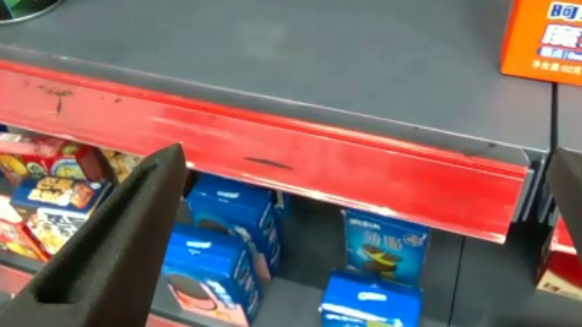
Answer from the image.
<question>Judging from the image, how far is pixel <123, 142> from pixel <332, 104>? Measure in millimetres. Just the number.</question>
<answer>126</answer>
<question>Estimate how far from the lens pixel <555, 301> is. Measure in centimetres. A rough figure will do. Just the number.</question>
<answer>56</answer>
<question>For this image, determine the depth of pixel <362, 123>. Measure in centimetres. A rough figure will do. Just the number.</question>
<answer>23</answer>
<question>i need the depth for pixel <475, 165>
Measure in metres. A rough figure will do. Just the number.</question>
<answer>0.21</answer>
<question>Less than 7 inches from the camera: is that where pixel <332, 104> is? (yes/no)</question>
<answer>no</answer>
